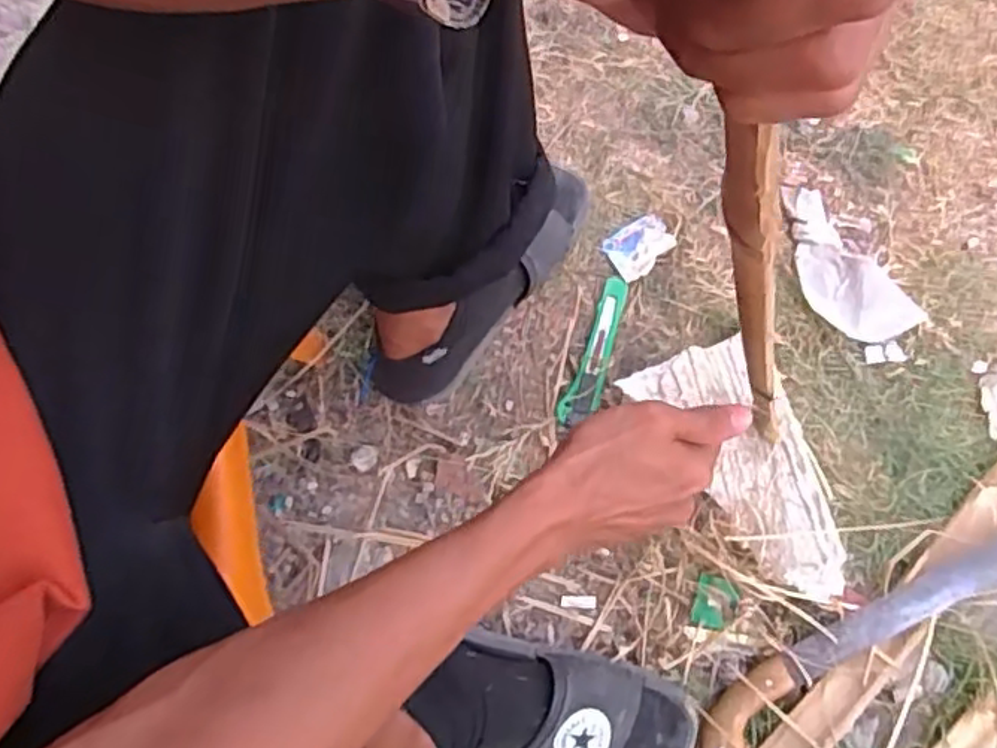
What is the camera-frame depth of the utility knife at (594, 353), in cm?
74.5
